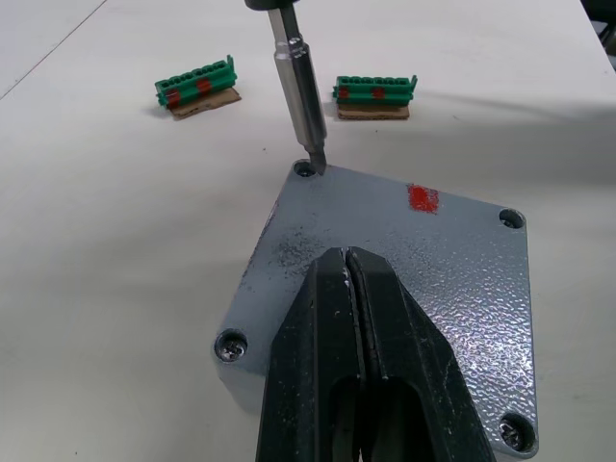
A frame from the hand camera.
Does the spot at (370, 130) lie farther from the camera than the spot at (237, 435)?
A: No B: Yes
B: Yes
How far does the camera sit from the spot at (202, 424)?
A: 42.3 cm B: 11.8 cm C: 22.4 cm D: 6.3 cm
B: 11.8 cm
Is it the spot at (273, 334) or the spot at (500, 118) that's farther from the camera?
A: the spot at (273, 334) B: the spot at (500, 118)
B: the spot at (500, 118)
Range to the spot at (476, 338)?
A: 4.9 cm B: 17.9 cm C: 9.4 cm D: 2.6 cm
C: 9.4 cm
